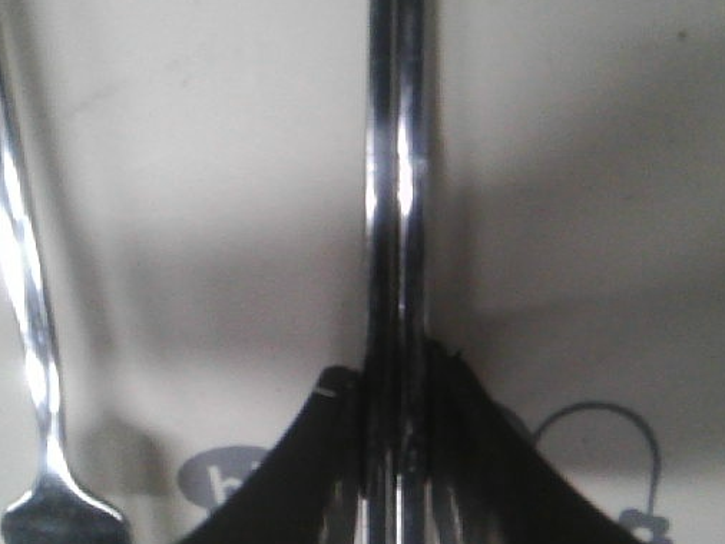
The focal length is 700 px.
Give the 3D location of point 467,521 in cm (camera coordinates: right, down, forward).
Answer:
(1.2, 2.9, 8.3)

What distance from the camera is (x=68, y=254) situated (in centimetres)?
12.6

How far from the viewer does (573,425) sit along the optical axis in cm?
12.7

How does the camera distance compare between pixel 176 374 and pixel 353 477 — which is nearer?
pixel 353 477

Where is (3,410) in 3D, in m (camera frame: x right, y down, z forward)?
(-0.068, 0.026, 0.139)

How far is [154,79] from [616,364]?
91mm

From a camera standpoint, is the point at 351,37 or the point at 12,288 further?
the point at 12,288

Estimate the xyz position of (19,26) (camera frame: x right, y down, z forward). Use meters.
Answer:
(-0.054, -0.039, 0.113)

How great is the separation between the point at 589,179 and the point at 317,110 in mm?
45

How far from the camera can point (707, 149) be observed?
0.353 ft

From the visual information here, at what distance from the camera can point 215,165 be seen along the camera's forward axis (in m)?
0.12

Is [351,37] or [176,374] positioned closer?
[351,37]

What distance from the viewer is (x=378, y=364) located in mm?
120

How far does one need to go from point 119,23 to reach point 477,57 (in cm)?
5.6

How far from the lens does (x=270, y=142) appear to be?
0.12m

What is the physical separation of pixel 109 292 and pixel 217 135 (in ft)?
0.12

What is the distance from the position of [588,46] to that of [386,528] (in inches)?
3.38

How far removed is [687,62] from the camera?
0.10m

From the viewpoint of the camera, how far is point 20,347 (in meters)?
0.13

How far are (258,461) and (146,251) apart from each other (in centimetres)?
4.5

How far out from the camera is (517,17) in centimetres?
10.4
